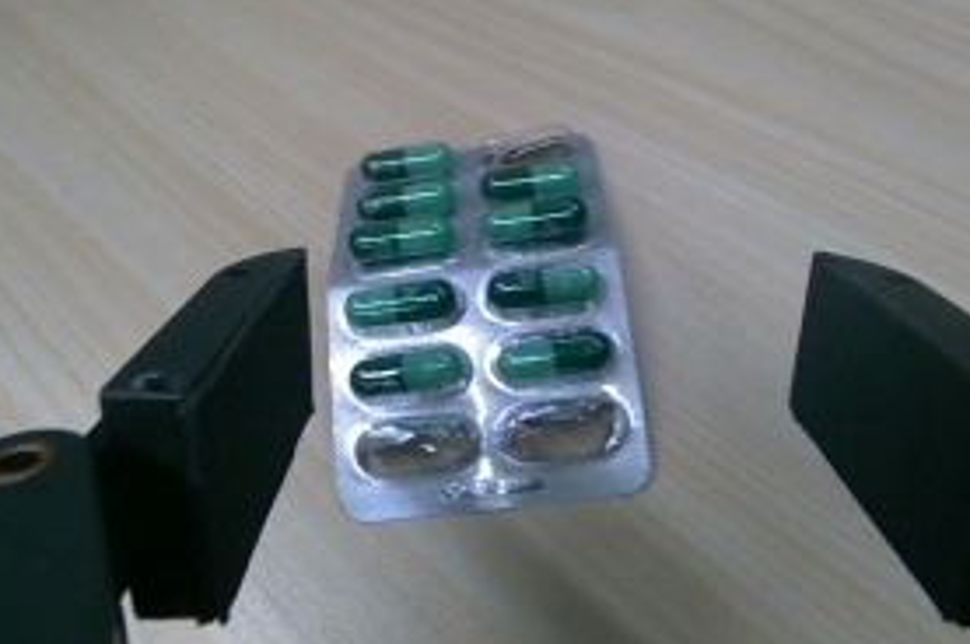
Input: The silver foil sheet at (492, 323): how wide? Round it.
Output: About 6 cm across.
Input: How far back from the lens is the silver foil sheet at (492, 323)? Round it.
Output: I'd estimate 14 cm.
